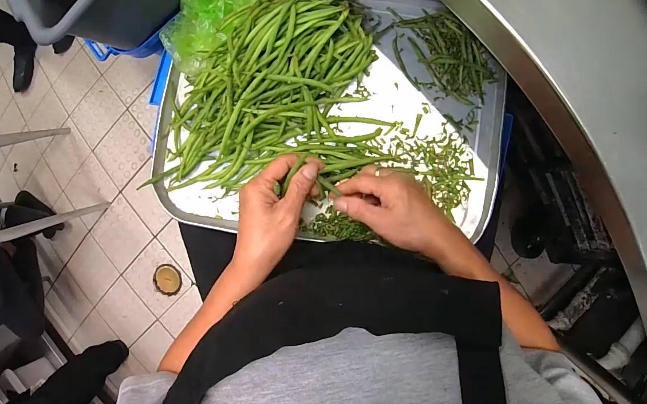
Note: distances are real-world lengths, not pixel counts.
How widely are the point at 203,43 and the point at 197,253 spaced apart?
0.335 meters

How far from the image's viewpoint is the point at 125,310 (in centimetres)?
107.6

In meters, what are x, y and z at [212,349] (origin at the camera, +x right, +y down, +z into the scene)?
(-0.080, 0.104, 0.227)

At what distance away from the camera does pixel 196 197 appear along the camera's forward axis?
0.461 m

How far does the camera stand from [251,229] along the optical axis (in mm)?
321

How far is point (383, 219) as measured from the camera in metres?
0.332

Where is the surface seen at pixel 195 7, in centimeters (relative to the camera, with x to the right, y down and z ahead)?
(-17.6, -28.3, 42.0)

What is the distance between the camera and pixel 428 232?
12.57 inches

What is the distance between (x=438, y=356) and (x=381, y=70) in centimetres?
36.6

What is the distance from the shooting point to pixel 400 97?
0.442 meters

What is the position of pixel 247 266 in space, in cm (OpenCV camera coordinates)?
(-7.0, 6.0, 31.8)

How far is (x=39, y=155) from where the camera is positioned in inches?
42.22

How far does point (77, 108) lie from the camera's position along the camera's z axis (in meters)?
1.059

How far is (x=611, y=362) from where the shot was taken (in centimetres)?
61.3
